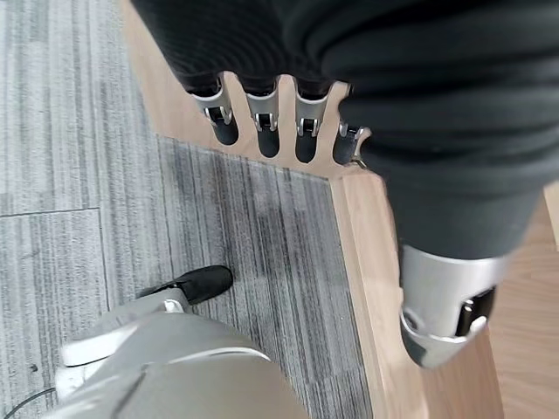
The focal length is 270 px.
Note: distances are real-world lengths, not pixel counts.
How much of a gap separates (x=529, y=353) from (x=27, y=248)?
1.051 m

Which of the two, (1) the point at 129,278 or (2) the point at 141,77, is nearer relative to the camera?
(2) the point at 141,77

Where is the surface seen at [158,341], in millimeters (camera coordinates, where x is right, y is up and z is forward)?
(-88, -82, 191)

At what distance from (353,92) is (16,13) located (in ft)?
2.725

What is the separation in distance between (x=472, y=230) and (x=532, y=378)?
836 millimetres

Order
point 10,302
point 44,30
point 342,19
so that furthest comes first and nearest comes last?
point 44,30 → point 10,302 → point 342,19

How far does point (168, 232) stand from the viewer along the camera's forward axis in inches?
22.26

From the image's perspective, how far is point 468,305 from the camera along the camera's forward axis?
75mm

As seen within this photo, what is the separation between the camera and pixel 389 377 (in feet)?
1.968

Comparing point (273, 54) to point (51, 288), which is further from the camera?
point (51, 288)

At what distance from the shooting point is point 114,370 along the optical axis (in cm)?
16.1

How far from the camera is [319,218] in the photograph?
68.3cm

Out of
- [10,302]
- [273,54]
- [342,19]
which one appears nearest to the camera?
[342,19]

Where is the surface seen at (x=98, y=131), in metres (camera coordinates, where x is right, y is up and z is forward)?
(-0.376, 0.188, 0.552)

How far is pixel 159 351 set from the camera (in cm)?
17.0

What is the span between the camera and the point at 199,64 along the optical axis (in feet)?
0.274

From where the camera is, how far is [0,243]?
477 millimetres

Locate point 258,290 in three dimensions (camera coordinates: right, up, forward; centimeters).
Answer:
(-6.1, -14.7, 61.0)

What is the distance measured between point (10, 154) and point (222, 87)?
61.0 cm

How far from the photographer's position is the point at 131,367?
0.157m

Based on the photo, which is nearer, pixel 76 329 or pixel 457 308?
pixel 457 308

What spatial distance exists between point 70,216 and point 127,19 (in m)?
0.378

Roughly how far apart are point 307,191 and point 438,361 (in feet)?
1.985
